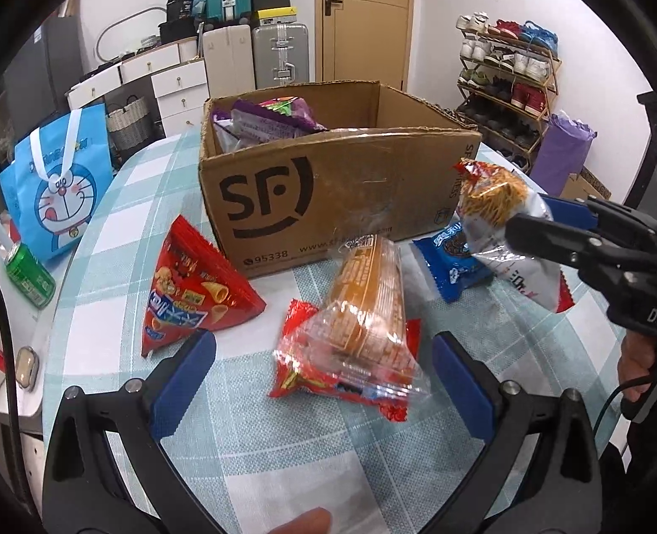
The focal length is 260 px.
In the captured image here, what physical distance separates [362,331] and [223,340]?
10.8cm

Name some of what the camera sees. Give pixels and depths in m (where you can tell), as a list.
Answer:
- blue Doraemon bag [58, 182]
- shoe rack [507, 86]: 1.001 m
- checked cloth [288, 455]: 0.113 m
- green can [28, 275]
- red triangular chip bag [192, 287]: 0.129 m
- red packet [301, 380]

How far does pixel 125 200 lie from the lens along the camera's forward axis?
0.881 feet

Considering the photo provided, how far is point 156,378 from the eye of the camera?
6.6 cm

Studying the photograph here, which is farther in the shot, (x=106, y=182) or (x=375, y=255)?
(x=106, y=182)

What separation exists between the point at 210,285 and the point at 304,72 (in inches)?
67.29

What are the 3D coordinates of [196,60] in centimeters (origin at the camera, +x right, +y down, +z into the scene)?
(-77.6, -121.3, 100.6)

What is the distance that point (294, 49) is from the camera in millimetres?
1150

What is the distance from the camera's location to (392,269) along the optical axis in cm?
13.6

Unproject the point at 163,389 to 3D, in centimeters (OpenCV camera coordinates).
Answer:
(-5.1, 3.9, 6.2)

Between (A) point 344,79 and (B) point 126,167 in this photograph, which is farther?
(A) point 344,79

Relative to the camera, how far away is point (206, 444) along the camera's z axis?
0.367 feet

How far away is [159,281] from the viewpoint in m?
0.12

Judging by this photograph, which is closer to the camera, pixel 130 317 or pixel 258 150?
pixel 258 150

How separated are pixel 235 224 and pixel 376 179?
3.62 inches

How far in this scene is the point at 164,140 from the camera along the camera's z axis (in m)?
0.41

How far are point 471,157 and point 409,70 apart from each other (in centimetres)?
262.4

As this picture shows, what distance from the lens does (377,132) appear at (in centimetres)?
13.2
